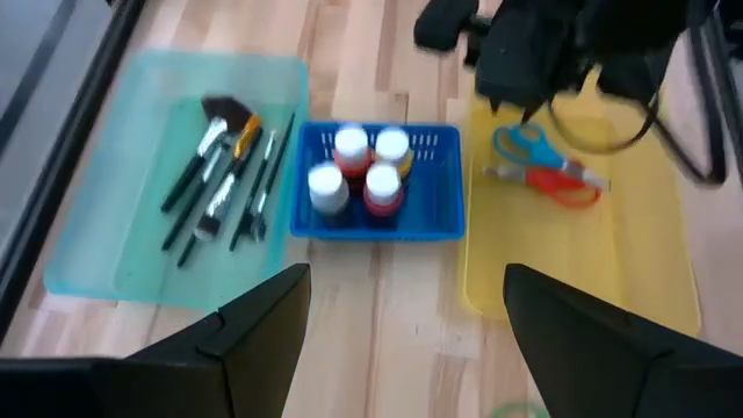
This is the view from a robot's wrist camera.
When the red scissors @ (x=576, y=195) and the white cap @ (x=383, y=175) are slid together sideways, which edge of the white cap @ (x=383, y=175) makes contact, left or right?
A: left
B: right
B: right

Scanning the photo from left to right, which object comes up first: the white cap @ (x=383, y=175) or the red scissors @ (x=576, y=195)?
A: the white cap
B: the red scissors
A: the white cap

